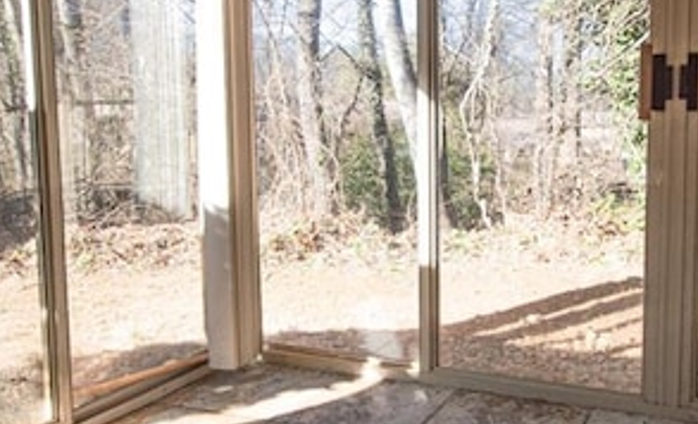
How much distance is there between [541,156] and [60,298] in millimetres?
1713

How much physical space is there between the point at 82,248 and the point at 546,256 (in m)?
1.68

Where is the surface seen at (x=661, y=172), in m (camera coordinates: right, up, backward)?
(1.05, 0.14, -2.22)

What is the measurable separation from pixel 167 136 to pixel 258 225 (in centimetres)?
51

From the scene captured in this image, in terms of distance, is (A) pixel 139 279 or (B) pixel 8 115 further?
(A) pixel 139 279

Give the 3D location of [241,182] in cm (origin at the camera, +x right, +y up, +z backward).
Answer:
(-41, 12, -308)

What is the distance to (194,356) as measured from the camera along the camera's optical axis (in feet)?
9.99

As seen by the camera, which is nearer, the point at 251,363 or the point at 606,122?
the point at 606,122

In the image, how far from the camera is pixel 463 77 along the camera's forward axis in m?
2.68

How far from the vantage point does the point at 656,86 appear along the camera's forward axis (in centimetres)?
221

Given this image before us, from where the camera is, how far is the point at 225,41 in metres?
2.99

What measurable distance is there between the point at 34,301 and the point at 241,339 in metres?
0.89

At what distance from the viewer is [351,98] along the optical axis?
2.90 m

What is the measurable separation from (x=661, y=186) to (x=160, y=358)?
1.99 metres

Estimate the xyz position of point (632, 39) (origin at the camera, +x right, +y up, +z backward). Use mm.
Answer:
(1022, 630, -2415)

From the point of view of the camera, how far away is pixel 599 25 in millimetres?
2524

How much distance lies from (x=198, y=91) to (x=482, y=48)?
1.13 metres

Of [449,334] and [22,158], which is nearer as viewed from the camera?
[22,158]

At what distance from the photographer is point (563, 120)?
2.58 meters

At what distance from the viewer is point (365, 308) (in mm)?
3017

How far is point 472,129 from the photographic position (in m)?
2.70
